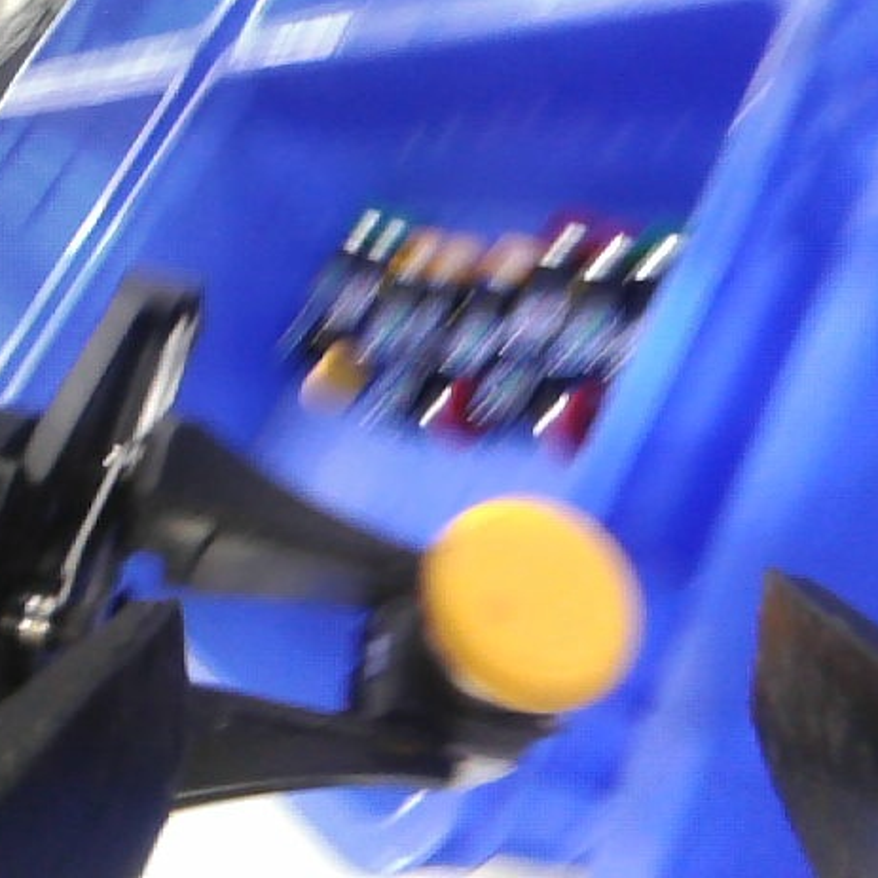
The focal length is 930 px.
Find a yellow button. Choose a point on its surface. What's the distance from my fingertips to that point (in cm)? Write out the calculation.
Where the fingertips would meet: pixel (469, 656), depth: about 11.7 cm
Yellow button: pixel (530, 592), depth: about 17.2 cm
Ahead = object depth - fingertip depth = 17.2 - 11.7 = 5.5 cm
Right of the fingertips: about 1.1 cm
Down from the fingertips: about 0.3 cm
Distance = sqrt(ahead^2 + right^2 + down^2) = sqrt(5.5^2 + 1.1^2 + 0.3^2) = 5.6 cm
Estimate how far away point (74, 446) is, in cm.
18.2
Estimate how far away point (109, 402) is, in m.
0.191
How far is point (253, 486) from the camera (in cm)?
18.8
